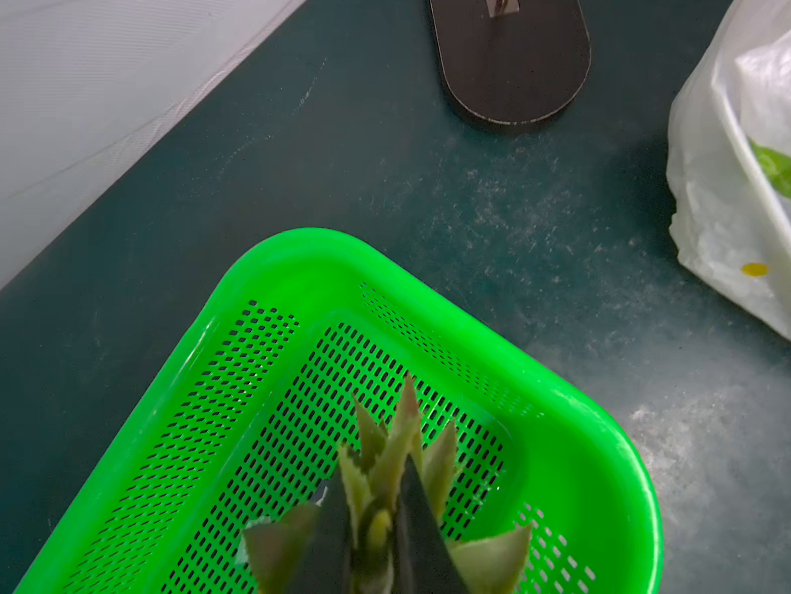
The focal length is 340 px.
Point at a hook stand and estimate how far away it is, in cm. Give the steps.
Position in the image: (513, 67)
Opposite edges: (437, 61), (590, 61)
Apparent size = 590 - 437 = 153 px
Real size: about 12.3 cm
Depth = focal length * real size / apparent size = 340 * 12.3 / 153 = 27.3 cm
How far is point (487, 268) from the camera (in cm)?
27.8
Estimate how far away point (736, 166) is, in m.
0.184
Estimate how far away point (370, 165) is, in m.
0.304
